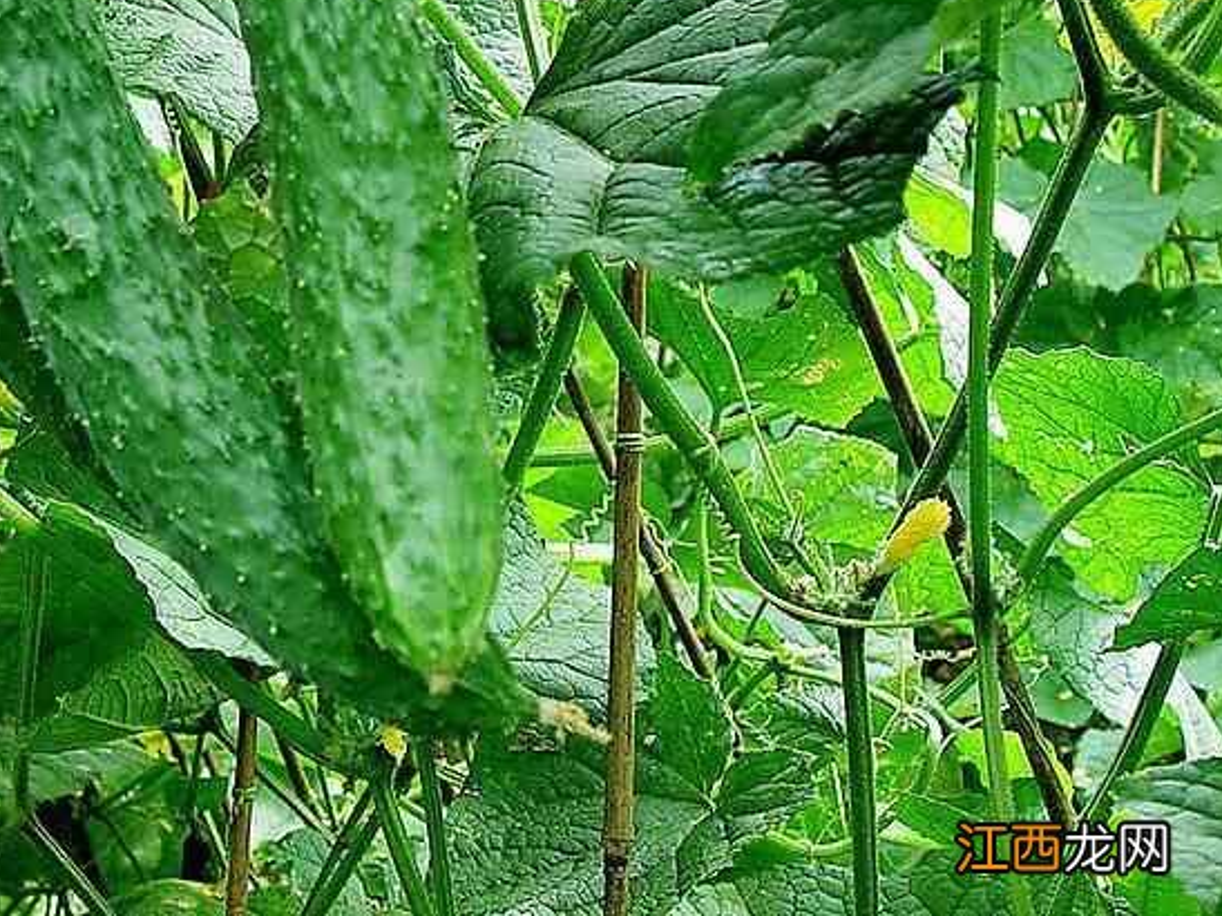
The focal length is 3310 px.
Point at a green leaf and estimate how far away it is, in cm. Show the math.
Location: (655, 112)
Edge pixels: (472, 188), (946, 86)
Size in the image = √((946 − 472)² + (188 − 86)²) = 485 px
True size ≈ 10.9 cm
Depth = focal length × true size / size in the image = 3310 × 10.9 / 485 = 74.4 cm
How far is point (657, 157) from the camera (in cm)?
73.9
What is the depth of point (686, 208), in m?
0.711
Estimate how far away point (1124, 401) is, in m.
1.034
